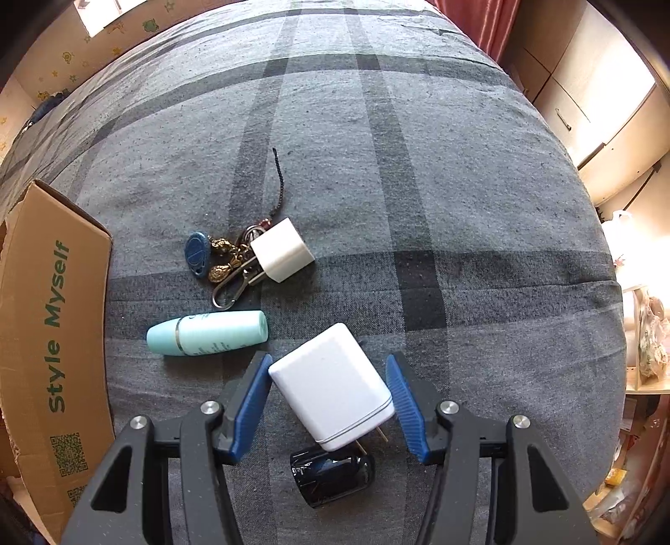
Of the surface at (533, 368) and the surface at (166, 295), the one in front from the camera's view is the surface at (533, 368).
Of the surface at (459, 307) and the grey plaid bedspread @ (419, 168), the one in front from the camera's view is the surface at (459, 307).
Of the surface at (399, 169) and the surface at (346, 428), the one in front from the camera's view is the surface at (346, 428).
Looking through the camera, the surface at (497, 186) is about 174 mm away.
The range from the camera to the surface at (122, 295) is 169 mm.
